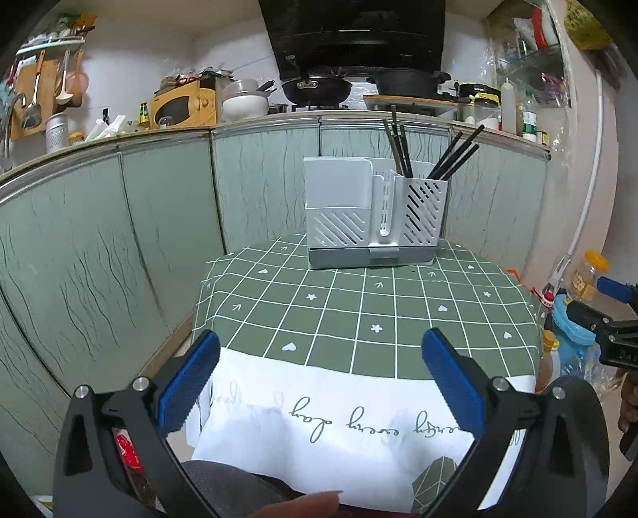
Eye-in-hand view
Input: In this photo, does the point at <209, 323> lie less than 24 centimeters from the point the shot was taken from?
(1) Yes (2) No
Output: (2)
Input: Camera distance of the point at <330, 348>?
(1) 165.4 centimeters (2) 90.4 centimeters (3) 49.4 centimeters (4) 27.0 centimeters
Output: (4)
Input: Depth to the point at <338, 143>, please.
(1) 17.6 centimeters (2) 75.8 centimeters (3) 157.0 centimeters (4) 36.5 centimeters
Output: (2)
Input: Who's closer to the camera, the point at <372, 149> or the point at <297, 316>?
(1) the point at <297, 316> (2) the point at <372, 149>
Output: (1)
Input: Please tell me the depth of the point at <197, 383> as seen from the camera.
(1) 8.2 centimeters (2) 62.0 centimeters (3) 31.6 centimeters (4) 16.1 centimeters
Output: (1)
